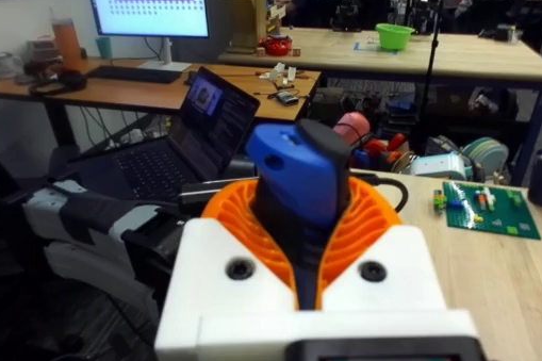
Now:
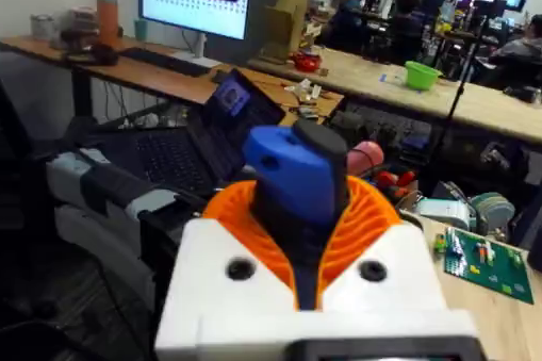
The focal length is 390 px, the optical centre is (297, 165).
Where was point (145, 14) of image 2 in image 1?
[104, 30]
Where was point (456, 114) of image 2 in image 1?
[435, 67]
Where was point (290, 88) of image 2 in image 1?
[265, 76]
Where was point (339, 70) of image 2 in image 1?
[311, 47]
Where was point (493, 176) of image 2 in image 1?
[483, 121]
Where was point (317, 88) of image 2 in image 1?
[292, 70]
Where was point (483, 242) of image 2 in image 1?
[482, 188]
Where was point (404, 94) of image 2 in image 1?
[380, 58]
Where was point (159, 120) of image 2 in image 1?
[143, 134]
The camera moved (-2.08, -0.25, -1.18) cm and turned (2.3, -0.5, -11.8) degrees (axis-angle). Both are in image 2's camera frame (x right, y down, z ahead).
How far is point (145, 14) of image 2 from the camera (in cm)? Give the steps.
Match in image 1: (104, 30)
Lens distortion: small
With the camera's turn undone = (104, 30) rotated by (-2.3, 0.5, 11.8) degrees = (140, 12)
Disparity in x = 140 - 145 = -5 px, too small to triangulate
Depth ≈ 199.3 cm
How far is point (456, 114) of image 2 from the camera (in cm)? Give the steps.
Match in image 1: (435, 67)
Lens distortion: small
With the camera's turn undone = (435, 67) rotated by (-2.3, 0.5, 11.8) degrees = (453, 113)
Disparity in x = 453 - 456 = -3 px, too small to triangulate
Depth ≈ 206.0 cm
